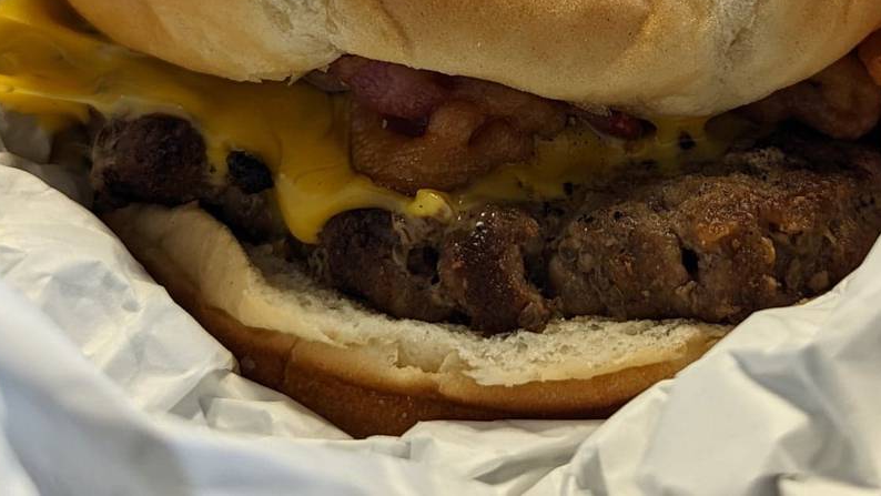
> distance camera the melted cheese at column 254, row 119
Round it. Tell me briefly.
The camera sees the melted cheese at column 254, row 119 at a depth of 23 centimetres.
